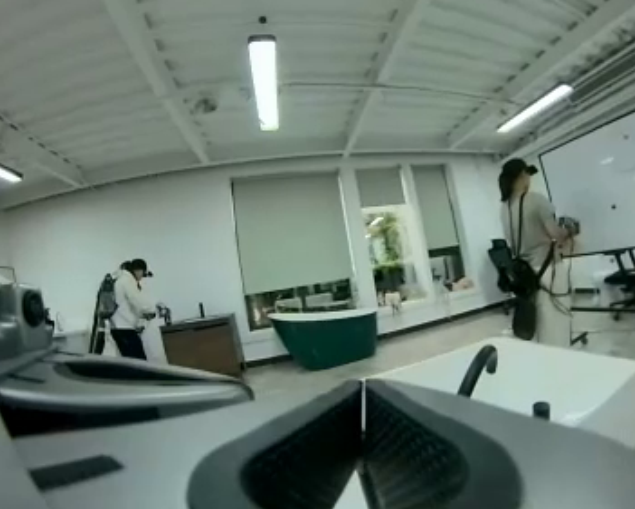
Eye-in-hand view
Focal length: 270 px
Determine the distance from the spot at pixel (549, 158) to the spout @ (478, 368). Around 2233 millimeters
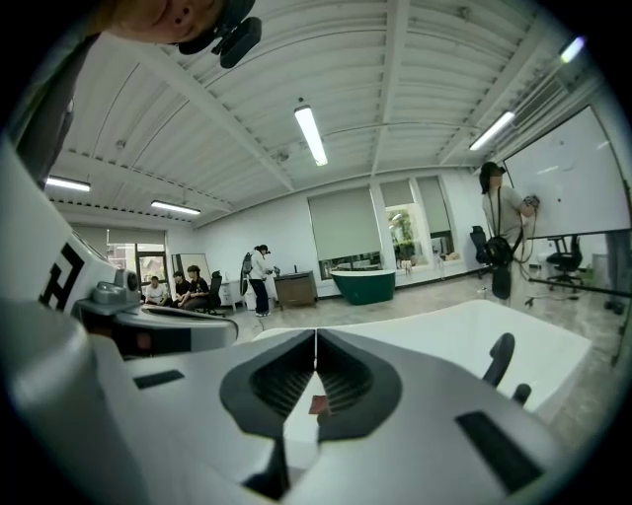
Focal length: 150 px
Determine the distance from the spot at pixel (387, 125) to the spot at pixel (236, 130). Around 2008 millimeters
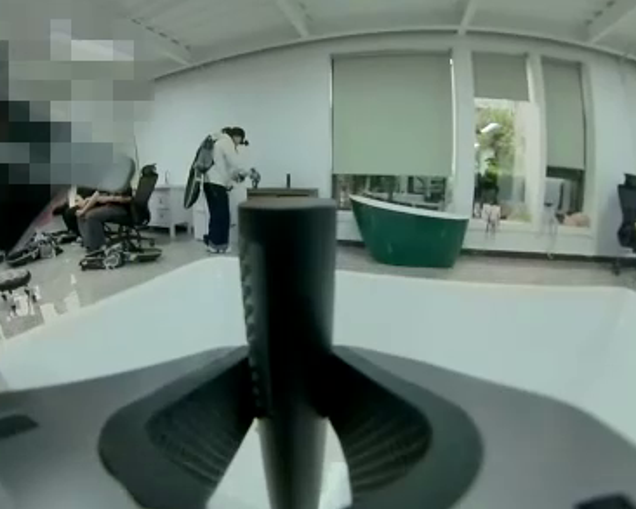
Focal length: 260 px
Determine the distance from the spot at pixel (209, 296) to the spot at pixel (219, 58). Around 3738 millimeters
